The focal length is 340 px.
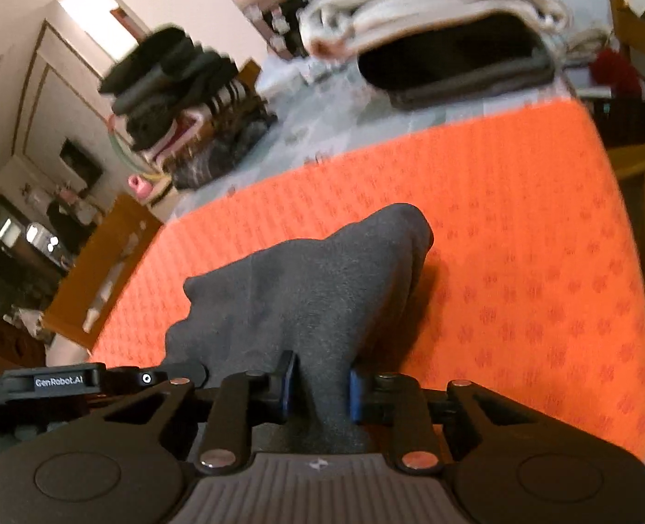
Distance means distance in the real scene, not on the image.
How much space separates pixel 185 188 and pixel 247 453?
30.50 inches

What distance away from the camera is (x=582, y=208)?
200 millimetres

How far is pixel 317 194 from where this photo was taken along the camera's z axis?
1.363 ft

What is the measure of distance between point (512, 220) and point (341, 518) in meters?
0.250

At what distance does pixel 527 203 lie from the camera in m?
0.234

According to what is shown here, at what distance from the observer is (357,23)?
1.085 feet

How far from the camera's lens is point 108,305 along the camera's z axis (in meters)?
0.740

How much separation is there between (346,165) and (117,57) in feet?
9.945

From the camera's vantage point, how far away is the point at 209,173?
0.677 m

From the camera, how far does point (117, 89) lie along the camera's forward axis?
578 mm

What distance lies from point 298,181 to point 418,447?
43.8cm

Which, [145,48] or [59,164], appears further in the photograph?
[59,164]

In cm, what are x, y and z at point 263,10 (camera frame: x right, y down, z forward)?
(-16.2, -70.6, 76.4)

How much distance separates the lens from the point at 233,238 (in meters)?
0.477

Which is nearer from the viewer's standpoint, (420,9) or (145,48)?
(420,9)

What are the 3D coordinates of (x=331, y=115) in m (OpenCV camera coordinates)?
(0.016, -0.258, 0.568)

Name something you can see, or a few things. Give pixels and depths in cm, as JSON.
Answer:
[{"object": "orange cloth", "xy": [515, 243], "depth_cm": 22.1}]

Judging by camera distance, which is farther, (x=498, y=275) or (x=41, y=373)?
(x=498, y=275)
